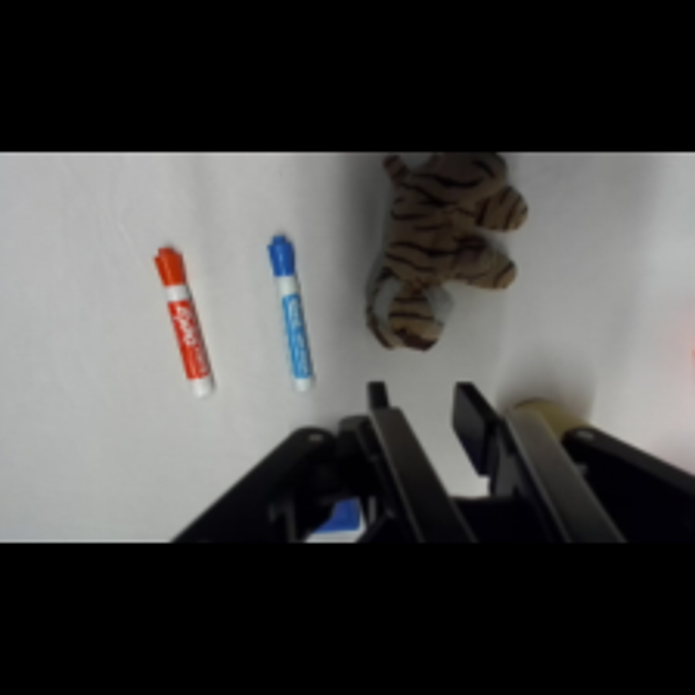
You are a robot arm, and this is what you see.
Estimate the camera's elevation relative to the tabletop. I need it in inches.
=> 11.9
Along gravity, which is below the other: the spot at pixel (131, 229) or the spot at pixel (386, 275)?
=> spot at pixel (131, 229)
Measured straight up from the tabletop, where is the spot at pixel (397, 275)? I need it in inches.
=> 1.6
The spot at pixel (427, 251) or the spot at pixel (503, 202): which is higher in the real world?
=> spot at pixel (427, 251)
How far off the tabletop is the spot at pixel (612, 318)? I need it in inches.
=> 0.0
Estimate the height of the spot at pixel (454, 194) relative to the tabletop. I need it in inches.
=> 2.2
